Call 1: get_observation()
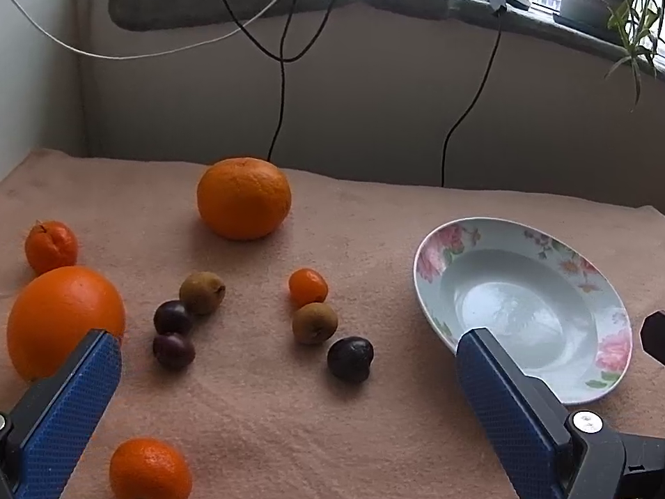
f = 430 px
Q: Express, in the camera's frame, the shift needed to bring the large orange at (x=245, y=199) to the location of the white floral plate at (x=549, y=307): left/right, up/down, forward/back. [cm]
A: Right 23.5 centimeters, then down 8.3 centimeters, then back 2.2 centimeters
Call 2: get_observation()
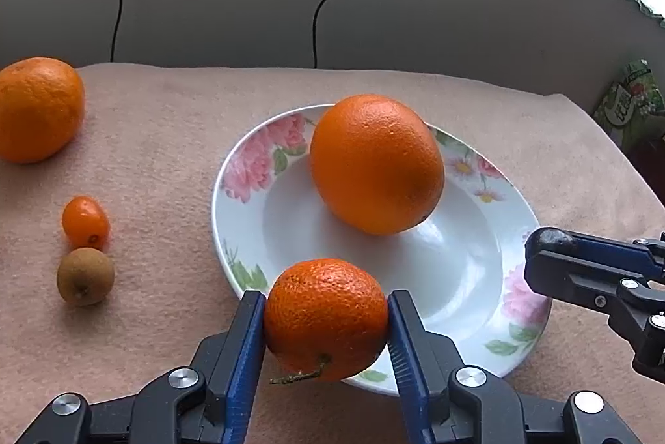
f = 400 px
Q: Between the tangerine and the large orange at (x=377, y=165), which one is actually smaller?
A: The tangerine
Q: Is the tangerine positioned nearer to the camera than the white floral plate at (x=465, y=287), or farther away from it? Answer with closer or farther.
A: Closer
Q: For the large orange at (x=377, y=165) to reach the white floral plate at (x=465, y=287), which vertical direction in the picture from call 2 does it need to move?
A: Down
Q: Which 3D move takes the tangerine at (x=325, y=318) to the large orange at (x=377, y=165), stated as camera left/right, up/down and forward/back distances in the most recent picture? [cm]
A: Right 2.3 centimeters, then up 4.5 centimeters, then forward 7.7 centimeters
